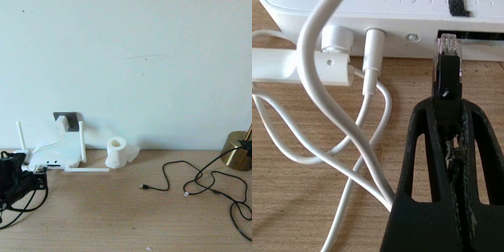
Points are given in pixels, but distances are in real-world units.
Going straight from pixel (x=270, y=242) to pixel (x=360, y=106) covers 7.4 centimetres.
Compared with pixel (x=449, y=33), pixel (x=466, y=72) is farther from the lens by 2.1 centimetres.
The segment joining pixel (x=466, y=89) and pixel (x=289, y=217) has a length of 10.3 centimetres.
